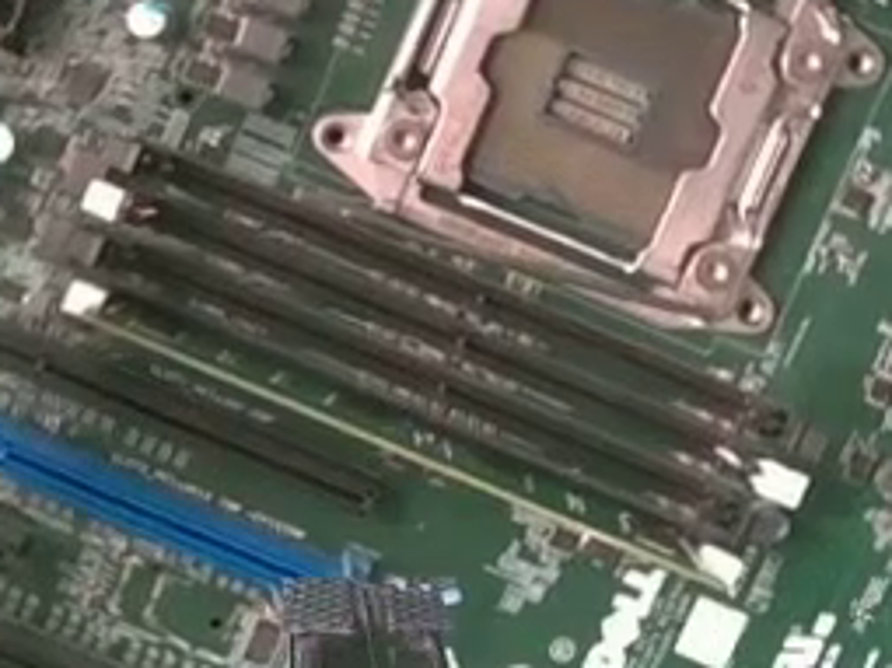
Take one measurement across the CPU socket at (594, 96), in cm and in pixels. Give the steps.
Physical size ≈ 8.4 cm
Endpoints: (413, 20), (787, 177)
Size in the image = √((787 - 413)² + (177 - 20)²) = 406 px
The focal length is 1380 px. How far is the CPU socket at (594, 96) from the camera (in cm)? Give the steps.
Depth = focal length · physical size / size in the image = 1380 · 8.4 / 406 = 28.6 cm
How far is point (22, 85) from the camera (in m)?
0.295
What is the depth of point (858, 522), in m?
0.293
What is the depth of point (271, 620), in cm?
29.9
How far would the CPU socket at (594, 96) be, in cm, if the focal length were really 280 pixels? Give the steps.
Depth = focal length · physical size / size in the image = 280 · 8.4 / 406 = 5.8 cm
